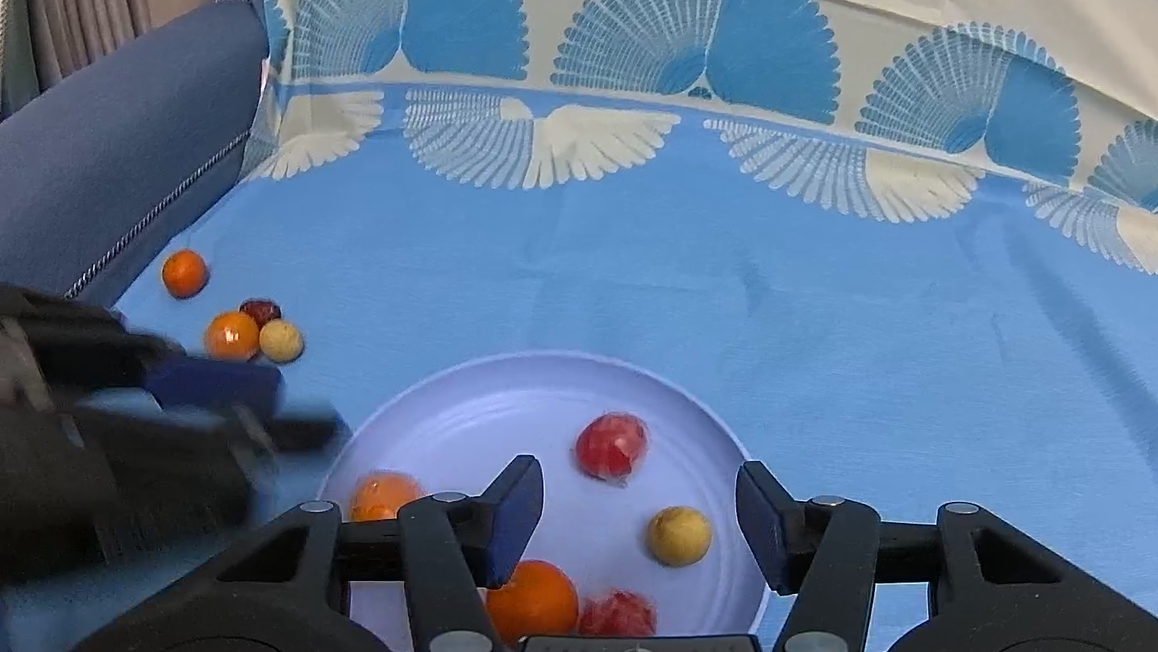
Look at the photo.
(1) In the camera image, is it false that the yellow fruit @ (x=678, y=534) isn't on the orange @ (x=185, y=275)'s right?
Solution: yes
(2) To get the orange @ (x=185, y=275) more centred, should the arm rotate the camera a bit right?
Solution: no
